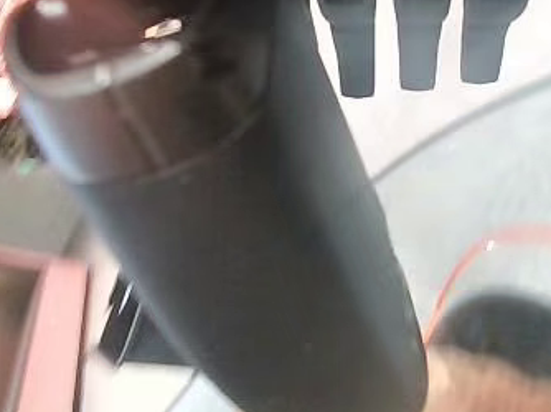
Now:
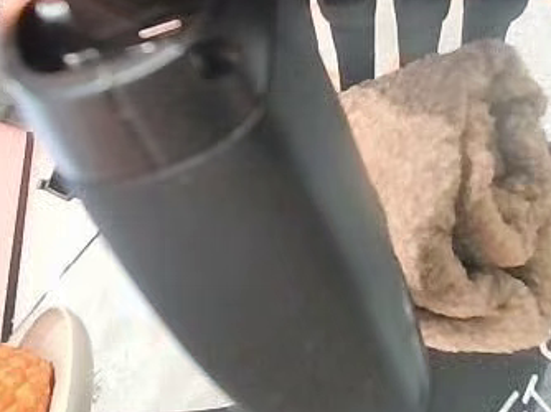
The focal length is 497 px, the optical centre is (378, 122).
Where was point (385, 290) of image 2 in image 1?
on the gripper
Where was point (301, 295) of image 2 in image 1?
on the gripper
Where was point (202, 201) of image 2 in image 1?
on the gripper
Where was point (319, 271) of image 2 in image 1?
on the gripper
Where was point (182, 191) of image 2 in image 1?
on the gripper
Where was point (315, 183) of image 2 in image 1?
on the gripper
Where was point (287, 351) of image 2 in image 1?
on the gripper
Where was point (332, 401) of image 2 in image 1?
on the gripper
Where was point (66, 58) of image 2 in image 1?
on the gripper
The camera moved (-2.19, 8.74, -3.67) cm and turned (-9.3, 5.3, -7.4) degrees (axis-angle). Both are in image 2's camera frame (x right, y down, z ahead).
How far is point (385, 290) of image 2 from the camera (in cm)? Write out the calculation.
Same point in image 1: it moves with the camera, so can't triangulate
Depth ≈ 7.8 cm
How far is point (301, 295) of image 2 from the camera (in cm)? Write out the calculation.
Same point in image 1: it moves with the camera, so can't triangulate
Depth ≈ 6.9 cm
